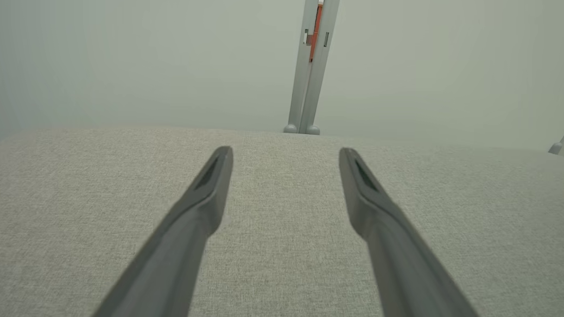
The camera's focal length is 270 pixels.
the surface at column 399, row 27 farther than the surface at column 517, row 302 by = 0.43 m
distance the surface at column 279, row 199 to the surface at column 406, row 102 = 0.65 m
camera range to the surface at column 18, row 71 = 0.60 m
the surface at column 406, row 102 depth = 0.78 m
